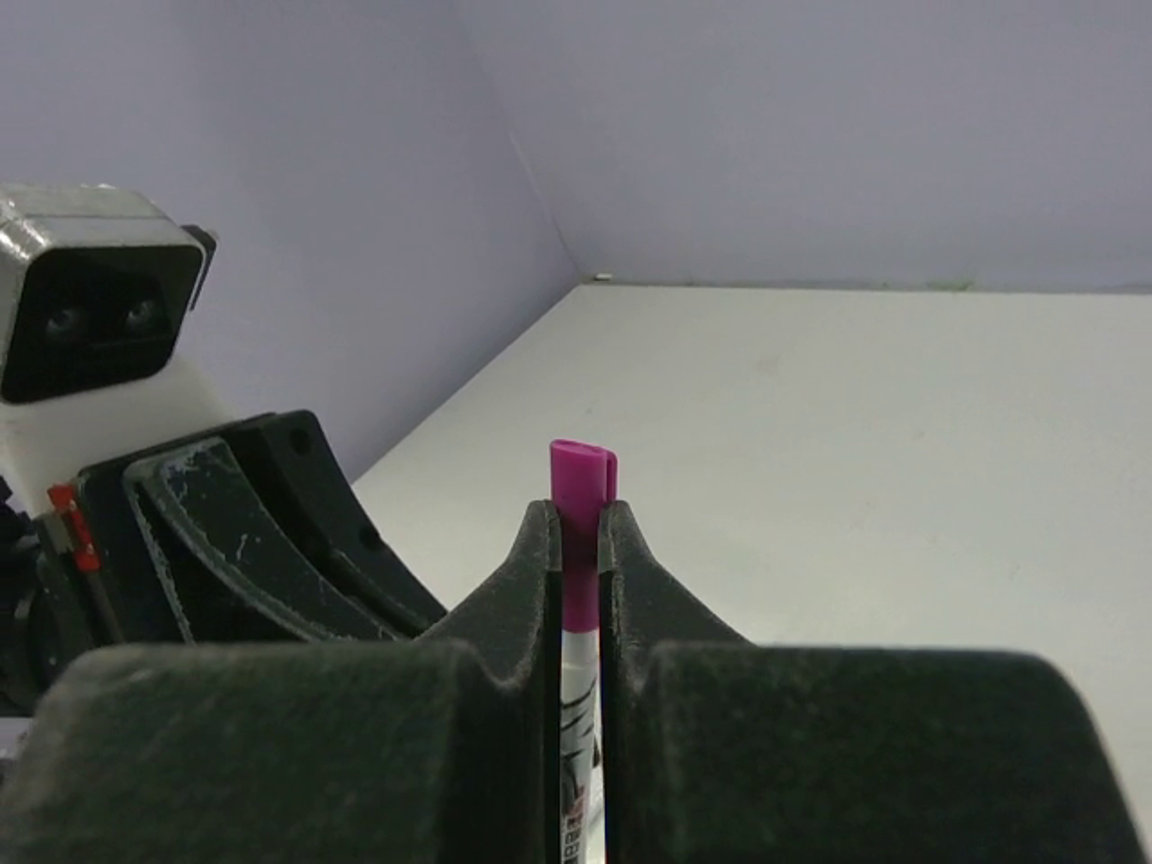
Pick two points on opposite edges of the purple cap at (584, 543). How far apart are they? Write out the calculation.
True size ≈ 3.5 cm
Edges: (584, 445), (584, 630)
Apparent size = 630 - 445 = 185 px
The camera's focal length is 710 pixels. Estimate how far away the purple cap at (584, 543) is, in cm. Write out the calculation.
Distance from the camera = focal length * true size / apparent size = 710 * 3.5 / 185 = 13.4 cm
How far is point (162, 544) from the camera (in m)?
0.156
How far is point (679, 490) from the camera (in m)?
0.550
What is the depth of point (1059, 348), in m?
0.496
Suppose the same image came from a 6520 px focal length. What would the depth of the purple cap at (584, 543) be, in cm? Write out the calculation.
Distance from the camera = focal length * true size / apparent size = 6520 * 3.5 / 185 = 123.4 cm
